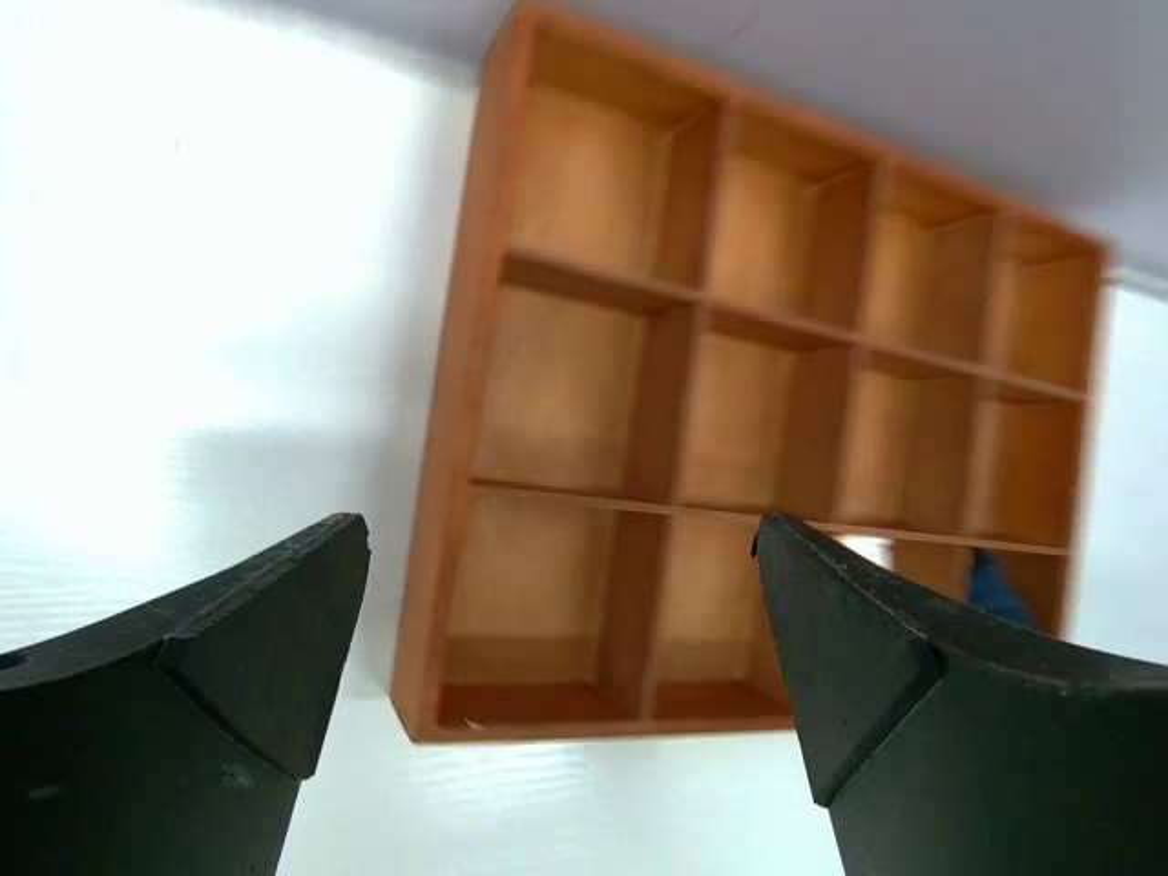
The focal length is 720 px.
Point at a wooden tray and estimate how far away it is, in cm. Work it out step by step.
Position in the image: (727, 311)
Edge pixels: (716, 728), (808, 113)
Size in the image = √((808 − 716)² + (728 − 113)²) = 622 px
Real size ≈ 24.8 cm
Distance from the camera = focal length × real size ÷ size in the image = 720 × 24.8 ÷ 622 = 28.7 cm
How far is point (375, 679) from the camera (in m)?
0.265
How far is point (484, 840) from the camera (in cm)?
28.7
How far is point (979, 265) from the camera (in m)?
0.341
